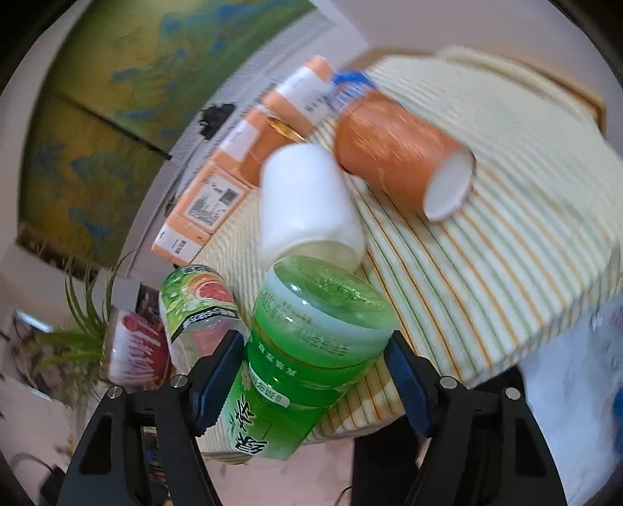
How far away from the viewer does the green plastic cup seen at (x=312, y=343) sit?
Answer: I'd estimate 8.6 centimeters.
What's the camera depth reading for the spot at pixel (x=299, y=100)?
Answer: The spot at pixel (x=299, y=100) sits about 27.4 centimeters away.
Compared with the spot at pixel (x=222, y=177), is the spot at pixel (x=497, y=355) closer to the camera? (yes/no)
Answer: Yes.
How far is the spot at pixel (x=497, y=355) from the green plastic cup seen at (x=312, y=343)?
Answer: approx 10.1 centimeters
